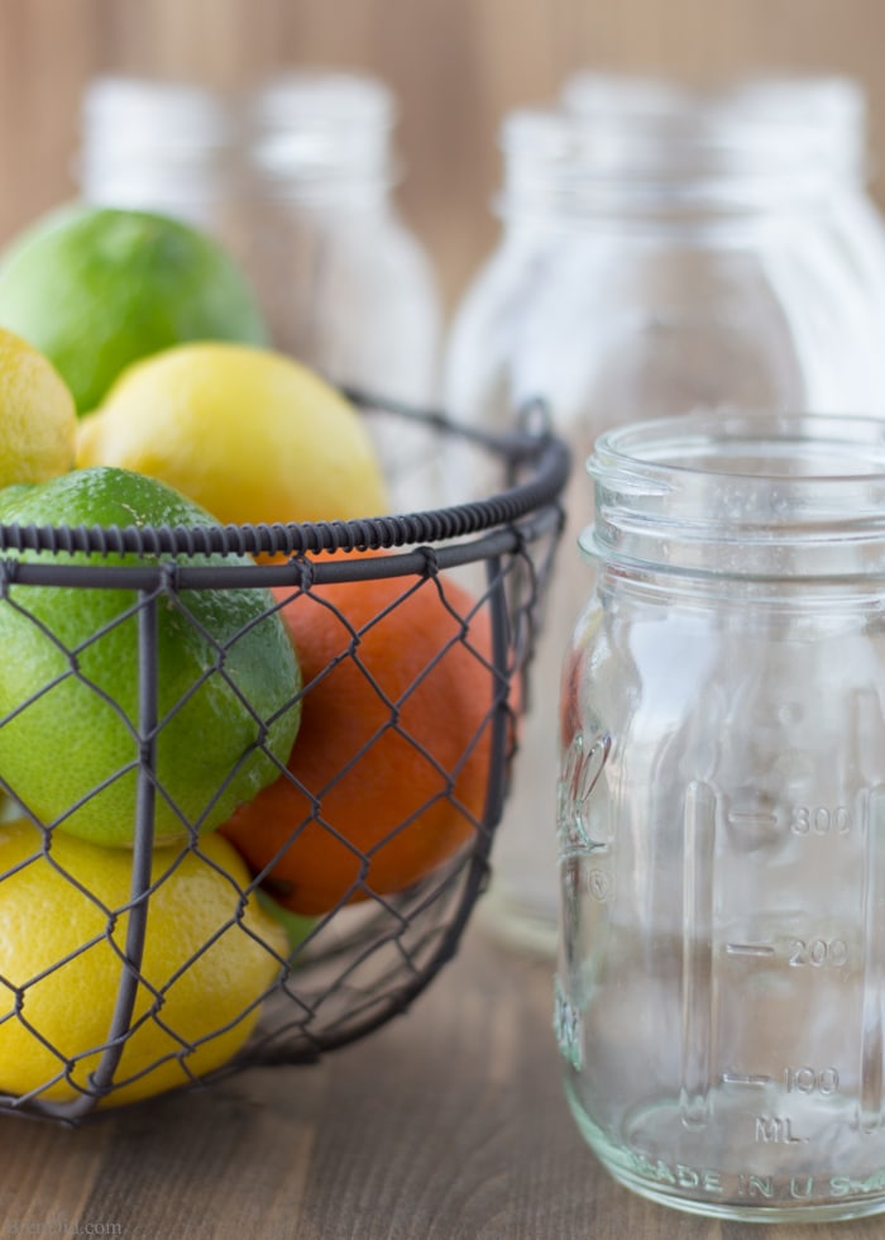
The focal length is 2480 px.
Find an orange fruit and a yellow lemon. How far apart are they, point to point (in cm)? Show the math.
Orange fruit: at (366, 759), depth ~ 49.2 cm
Yellow lemon: at (239, 437), depth ~ 53.0 cm
Difference in the image plane ~ 7.2 cm
Depth difference = 53.0 - 49.2 = 3.8 cm
Distance = sqrt(difference in the image plane**2 + depth difference**2) = sqrt(7.2**2 + 3.8**2) = 8.1 cm
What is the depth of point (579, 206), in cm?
65.2
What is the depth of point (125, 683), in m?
0.453
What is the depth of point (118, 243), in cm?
58.8
